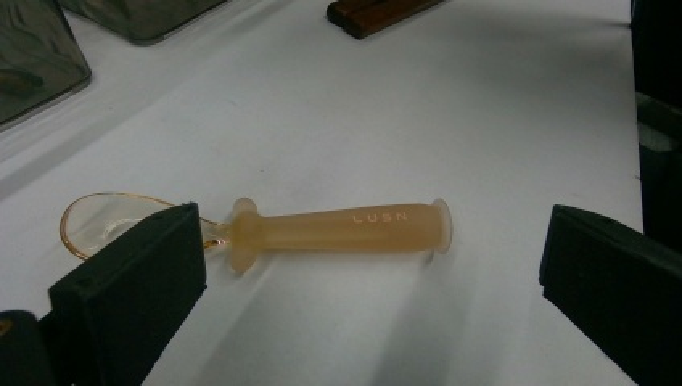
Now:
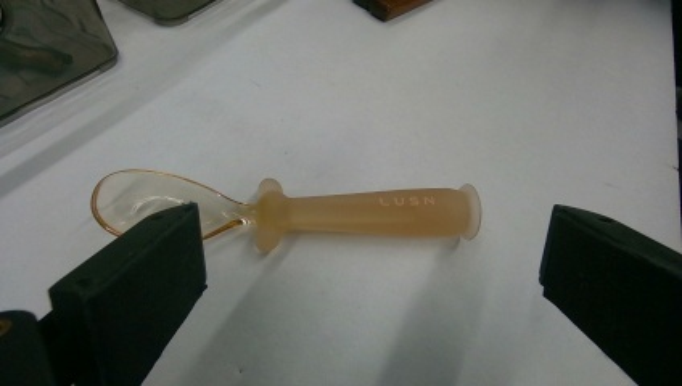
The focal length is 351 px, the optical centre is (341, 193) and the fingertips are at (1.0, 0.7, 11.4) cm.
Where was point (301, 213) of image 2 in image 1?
[276, 231]
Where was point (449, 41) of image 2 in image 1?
[423, 58]
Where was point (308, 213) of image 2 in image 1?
[283, 231]
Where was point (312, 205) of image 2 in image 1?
[287, 223]
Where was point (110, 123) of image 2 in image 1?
[82, 144]
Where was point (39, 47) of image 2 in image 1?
[8, 69]
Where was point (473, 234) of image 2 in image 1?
[446, 247]
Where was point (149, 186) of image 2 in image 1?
[122, 208]
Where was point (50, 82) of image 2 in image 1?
[18, 105]
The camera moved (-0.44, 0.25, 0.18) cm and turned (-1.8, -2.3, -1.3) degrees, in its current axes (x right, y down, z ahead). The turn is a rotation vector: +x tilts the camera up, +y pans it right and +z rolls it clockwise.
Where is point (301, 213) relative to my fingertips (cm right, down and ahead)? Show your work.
Match in image 1: (276, 231)
Lens distortion: small
Corrected for the turn = (276, 231) rotated by (1.8, 2.3, 1.3) degrees = (290, 218)
Shift in x = 290 - 301 = -11 px
Pixels from centre = 290 - 341 = -51 px
Depth = (focal length * move right - pixels from centre * move ahead) / shift = (351 * (-0.44) - (-51) * 0.18) / (-11) = (-154.44 - (-9.18)) / (-11) = -145.26 / (-11) = 13.2 cm
Right of the camera = (x - centre x) * depth / focal length = (301 - 341) * 13.2 / 351 = -1.5 cm
Down from the camera = (y - centre y) * depth / focal length = (213 - 193) * 13.2 / 351 = 0.8 cm
Offset = (right, down, depth) - fingertips = (-1.5, 0.8, 13.2) - (1.0, 0.7, 11.4) = (-2.5, 0.1, 1.8) cm
If I closed now, would that point be between the fingertips? no
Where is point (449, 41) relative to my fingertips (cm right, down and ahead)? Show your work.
Match in image 1: (423, 58)
Lens distortion: small
Corrected for the turn = (423, 58) rotated by (1.8, 2.3, 1.3) degrees = (442, 46)
Shift in x = 442 - 449 = -7 px, too small to triangulate
Depth by eye: about 21.7 cm
Right of the camera: about 6.8 cm
Down from the camera: about -9.5 cm
Offset = (right, down, depth) - fingertips = (6.8, -9.5, 21.7) - (1.0, 0.7, 11.4) = (5.8, -10.2, 10.3) cm
If I closed now, would that point be between the fingertips? no
